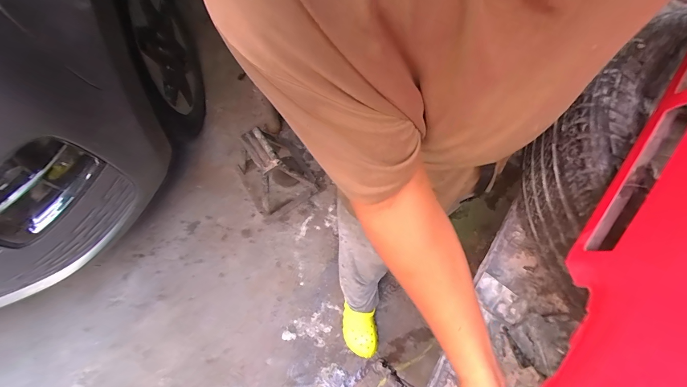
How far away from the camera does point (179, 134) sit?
53.62 inches

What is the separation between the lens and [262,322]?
4.019 feet

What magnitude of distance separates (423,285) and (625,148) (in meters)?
0.363

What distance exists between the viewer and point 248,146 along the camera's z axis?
1142mm

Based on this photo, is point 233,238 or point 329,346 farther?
point 233,238

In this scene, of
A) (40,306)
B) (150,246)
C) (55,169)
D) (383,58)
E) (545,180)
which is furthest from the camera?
(150,246)

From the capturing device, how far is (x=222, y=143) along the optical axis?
159.7 centimetres

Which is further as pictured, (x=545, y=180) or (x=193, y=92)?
(x=193, y=92)

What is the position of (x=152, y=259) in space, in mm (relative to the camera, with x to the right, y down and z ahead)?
(-799, 275, 1348)

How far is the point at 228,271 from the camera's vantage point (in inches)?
51.23

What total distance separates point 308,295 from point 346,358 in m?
0.268

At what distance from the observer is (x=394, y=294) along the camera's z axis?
4.233ft

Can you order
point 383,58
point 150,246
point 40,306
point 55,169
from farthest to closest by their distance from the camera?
point 150,246 > point 40,306 > point 55,169 > point 383,58

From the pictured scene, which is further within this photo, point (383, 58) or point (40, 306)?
point (40, 306)

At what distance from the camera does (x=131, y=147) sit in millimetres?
1104

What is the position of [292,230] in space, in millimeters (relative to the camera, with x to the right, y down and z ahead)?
(-217, 160, 1386)

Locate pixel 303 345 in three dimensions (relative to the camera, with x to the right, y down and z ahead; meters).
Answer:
(-0.150, 0.571, 1.215)

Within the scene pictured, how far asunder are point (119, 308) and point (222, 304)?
0.419 metres

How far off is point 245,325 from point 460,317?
1039 millimetres

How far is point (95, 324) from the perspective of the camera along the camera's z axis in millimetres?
1208

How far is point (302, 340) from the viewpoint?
1.220 meters

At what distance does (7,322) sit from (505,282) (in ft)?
4.842

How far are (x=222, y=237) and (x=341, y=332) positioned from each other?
0.620 m
